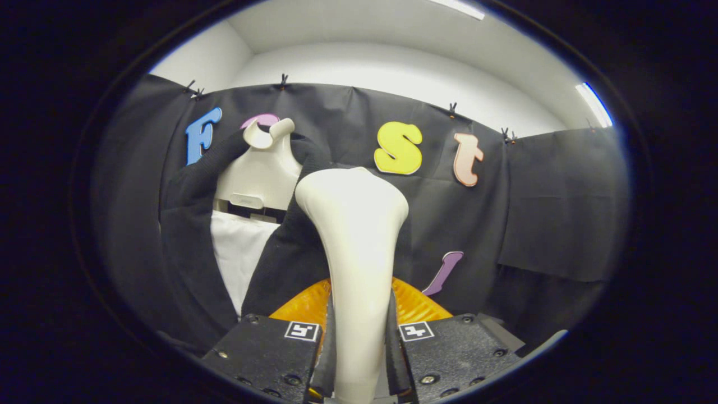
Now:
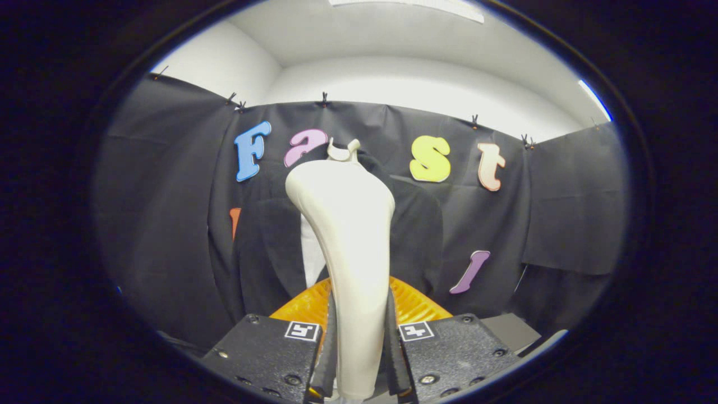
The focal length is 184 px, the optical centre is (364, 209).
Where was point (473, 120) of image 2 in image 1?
[451, 108]
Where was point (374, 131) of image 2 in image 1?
[335, 115]
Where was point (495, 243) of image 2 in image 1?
[469, 243]
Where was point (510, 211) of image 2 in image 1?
[486, 207]
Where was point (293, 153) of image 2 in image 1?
hidden
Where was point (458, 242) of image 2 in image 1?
[428, 241]
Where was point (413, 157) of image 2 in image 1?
[378, 145]
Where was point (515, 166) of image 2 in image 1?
[493, 161]
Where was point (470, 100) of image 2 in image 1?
[449, 88]
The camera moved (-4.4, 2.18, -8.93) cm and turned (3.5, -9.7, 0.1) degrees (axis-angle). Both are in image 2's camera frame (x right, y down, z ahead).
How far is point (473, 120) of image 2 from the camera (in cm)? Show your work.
Same point in image 1: (451, 108)
Lens distortion: too large to triangulate
Estimated depth ~ 70.9 cm
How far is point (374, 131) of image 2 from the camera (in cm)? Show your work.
Same point in image 1: (335, 115)
Lens distortion: too large to triangulate
Estimated depth ~ 70.9 cm
